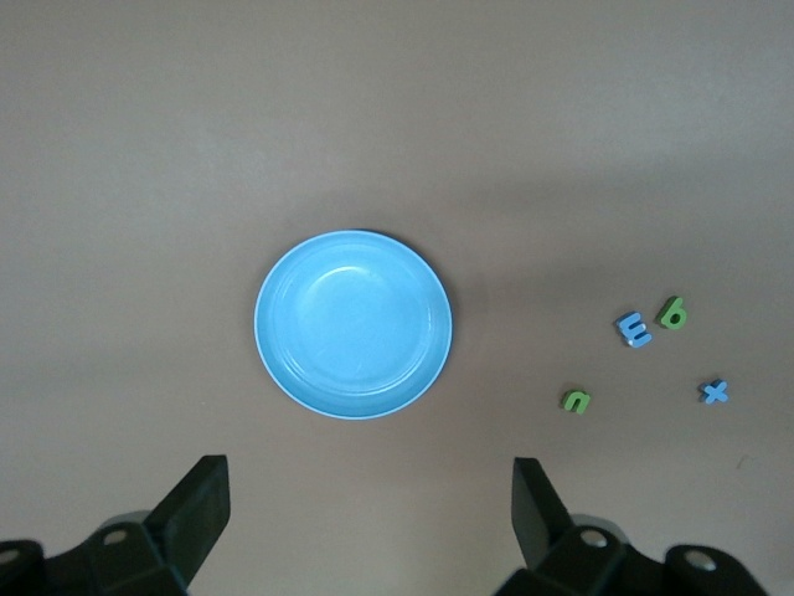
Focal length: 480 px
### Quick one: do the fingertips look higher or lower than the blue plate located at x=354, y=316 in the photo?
Lower.

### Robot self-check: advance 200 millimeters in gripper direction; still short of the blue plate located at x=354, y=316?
Yep.

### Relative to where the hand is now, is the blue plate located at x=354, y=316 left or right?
Left.

